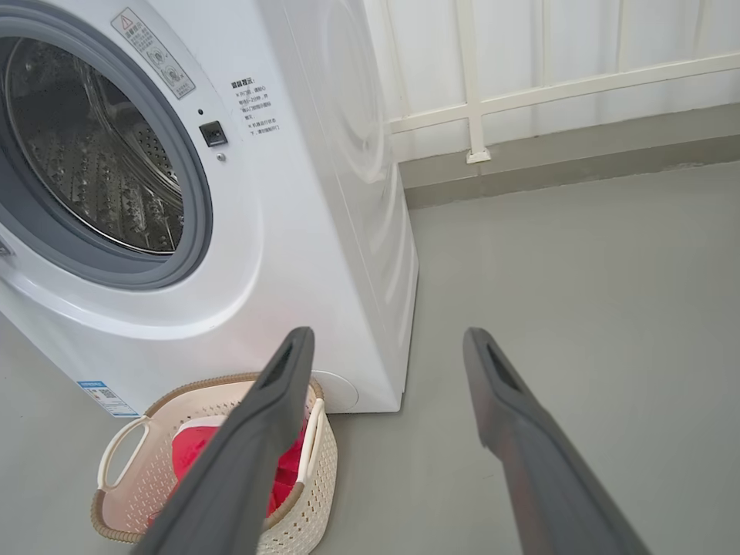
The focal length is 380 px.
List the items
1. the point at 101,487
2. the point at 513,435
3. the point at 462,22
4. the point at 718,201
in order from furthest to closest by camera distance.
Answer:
the point at 462,22, the point at 718,201, the point at 101,487, the point at 513,435

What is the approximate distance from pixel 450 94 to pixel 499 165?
261 millimetres

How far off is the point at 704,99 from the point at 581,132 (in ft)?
1.19

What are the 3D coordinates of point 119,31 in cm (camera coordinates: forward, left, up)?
(33.0, 22.3, 21.9)

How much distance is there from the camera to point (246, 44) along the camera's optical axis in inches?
12.14

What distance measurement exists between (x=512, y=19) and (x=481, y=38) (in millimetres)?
90

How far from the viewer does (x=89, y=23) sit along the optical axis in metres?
0.33

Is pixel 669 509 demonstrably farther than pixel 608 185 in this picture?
No

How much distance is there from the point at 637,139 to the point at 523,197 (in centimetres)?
34.9

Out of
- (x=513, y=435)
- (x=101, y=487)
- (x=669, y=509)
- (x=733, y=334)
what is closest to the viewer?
(x=513, y=435)

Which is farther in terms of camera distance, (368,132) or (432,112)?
(432,112)

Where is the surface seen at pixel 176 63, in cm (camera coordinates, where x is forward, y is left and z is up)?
(34.0, 17.5, 19.4)

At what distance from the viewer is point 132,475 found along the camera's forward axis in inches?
19.91

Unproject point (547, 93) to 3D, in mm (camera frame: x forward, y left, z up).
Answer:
(1059, -507, 525)

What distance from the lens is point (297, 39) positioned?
0.35 meters

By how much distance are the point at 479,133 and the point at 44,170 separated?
3.356ft

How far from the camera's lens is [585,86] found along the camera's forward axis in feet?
3.44

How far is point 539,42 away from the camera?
1.04 meters

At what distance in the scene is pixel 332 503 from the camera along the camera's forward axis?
20.03 inches

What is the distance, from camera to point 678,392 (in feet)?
1.65

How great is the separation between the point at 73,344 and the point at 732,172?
1454mm

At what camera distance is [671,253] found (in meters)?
0.72

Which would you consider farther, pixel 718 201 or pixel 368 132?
pixel 718 201
